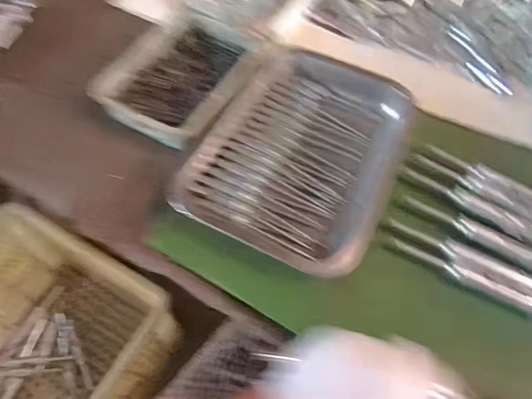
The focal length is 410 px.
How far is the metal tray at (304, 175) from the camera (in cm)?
43.9
